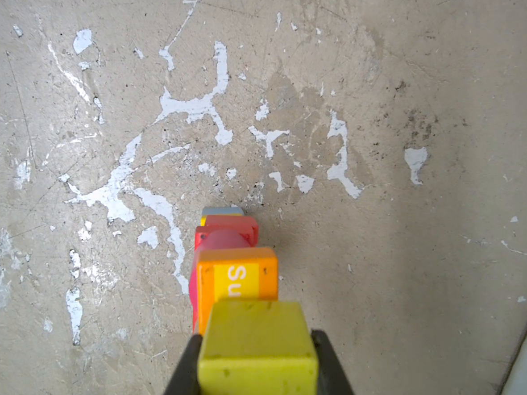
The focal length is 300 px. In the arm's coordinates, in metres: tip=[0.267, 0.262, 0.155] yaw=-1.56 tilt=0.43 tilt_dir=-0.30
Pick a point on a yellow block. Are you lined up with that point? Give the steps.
Yellow block: at (256, 375)
Where the gripper would land: (247, 353)
Offset right in the image ≈ -0.001 m
Offset up in the image ≈ 0.009 m (as if seen from straight overhead; perspective puts the point's pixel below the landing spot)
Image right, in the arm's axes = (cos(yaw), sin(yaw)) = (cos(-1.56), sin(-1.56)) = (0.011, -1.000)
Image up, in the arm's axes = (-sin(yaw), cos(yaw)) = (1.000, 0.011)
Move = offset right × image right + offset up × image up = -0.001 × (0.011, -1.000) + 0.009 × (1.000, 0.011) = (0.009, 0.001) m
New position = tip + move = (0.267, 0.262) + (0.009, 0.001) = (0.276, 0.263) m
Length of the move = √(0.009² + 0.001²) = 0.009 m
Lined up (within 0.02 m)? 0.009 < 0.02, so yes
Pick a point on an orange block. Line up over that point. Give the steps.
Orange block: at (238, 276)
Where the gripper would land: (247, 353)
Offset right in the image ≈ -0.001 m
Offset up in the image ≈ 0.020 m
Image right, in the arm's axes = (cos(yaw), sin(yaw)) = (cos(-1.56), sin(-1.56)) = (0.011, -1.000)
Image up, in the arm's axes = (-sin(yaw), cos(yaw)) = (1.000, 0.011)
Move = offset right × image right + offset up × image up = -0.001 × (0.011, -1.000) + 0.020 × (1.000, 0.011) = (0.020, 0.001) m
New position = tip + move = (0.267, 0.262) + (0.020, 0.001) = (0.287, 0.263) m
Length of the move = √(0.020² + 0.001²) = 0.02002 m
Already lined up (within 0.02 m)? 0.02002 ≥ 0.02, so no
